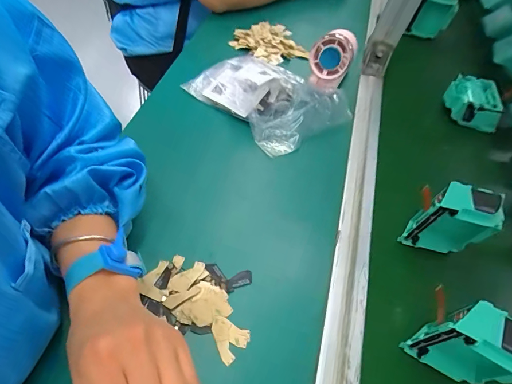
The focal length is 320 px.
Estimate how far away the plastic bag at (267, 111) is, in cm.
46.0
